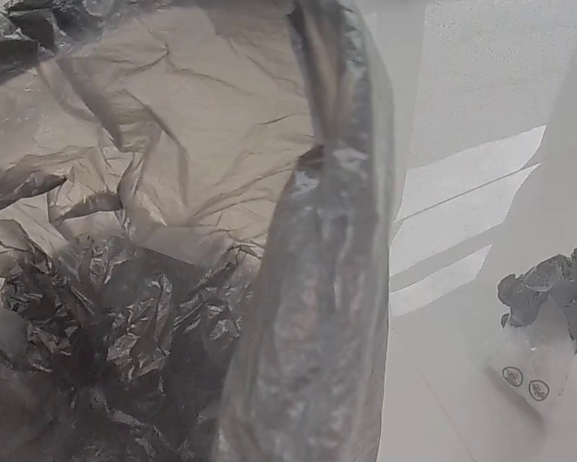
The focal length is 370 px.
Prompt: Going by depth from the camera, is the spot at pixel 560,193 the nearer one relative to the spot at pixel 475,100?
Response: Yes

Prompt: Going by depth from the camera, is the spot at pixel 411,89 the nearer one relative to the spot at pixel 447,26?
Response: Yes

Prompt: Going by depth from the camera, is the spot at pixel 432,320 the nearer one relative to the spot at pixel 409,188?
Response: Yes

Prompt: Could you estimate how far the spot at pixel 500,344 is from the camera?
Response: Approx. 35.3 centimetres

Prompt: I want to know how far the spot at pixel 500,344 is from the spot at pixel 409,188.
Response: Approx. 27.5 centimetres

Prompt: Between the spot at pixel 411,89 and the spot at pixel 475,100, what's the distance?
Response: Approx. 12.6 centimetres

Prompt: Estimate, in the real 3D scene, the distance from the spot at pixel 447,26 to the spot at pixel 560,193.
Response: Approx. 66.4 centimetres

